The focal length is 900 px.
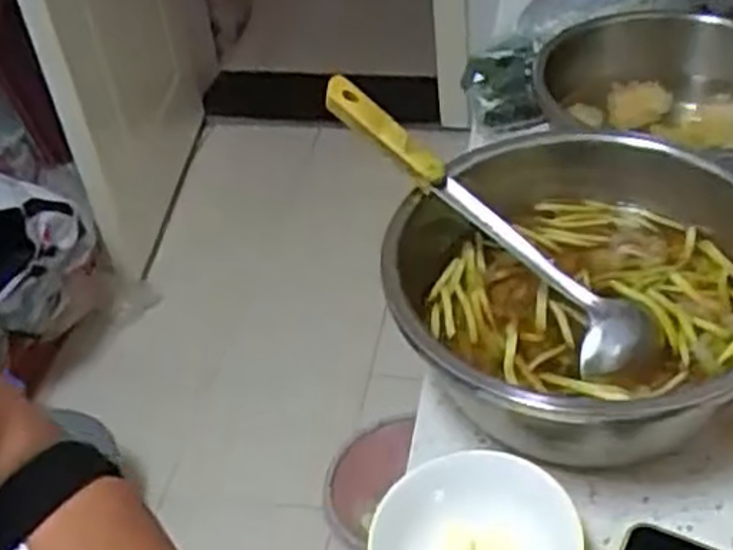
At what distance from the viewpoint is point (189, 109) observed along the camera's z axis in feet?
8.195

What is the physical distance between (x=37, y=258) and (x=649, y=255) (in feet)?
3.944

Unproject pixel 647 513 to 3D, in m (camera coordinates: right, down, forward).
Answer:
(0.187, 0.159, 0.587)

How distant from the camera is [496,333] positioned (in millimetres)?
652

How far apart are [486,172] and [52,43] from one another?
116.9 centimetres

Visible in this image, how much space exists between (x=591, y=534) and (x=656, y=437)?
77 millimetres

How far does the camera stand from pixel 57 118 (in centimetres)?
189.2

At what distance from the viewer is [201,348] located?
234.6cm

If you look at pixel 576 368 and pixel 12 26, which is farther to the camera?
pixel 12 26

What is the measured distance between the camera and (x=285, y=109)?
2.409 meters

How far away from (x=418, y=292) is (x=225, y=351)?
5.494 feet

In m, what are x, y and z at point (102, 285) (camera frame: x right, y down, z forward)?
(-0.534, 0.019, 1.975)

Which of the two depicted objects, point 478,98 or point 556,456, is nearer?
point 556,456

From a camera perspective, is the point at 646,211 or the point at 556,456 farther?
the point at 646,211

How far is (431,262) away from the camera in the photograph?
73.2 cm

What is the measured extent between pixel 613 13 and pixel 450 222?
339 mm

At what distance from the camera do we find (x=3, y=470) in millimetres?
364

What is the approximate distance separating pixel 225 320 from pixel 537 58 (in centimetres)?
155.4

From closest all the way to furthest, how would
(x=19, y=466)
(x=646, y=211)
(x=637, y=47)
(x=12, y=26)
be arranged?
1. (x=19, y=466)
2. (x=646, y=211)
3. (x=637, y=47)
4. (x=12, y=26)

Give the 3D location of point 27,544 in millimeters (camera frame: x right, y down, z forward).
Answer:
(-118, 96, 349)

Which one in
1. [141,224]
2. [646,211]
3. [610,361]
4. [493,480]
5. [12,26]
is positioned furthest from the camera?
[141,224]

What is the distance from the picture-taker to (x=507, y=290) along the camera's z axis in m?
0.691

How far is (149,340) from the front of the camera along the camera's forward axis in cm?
235.4
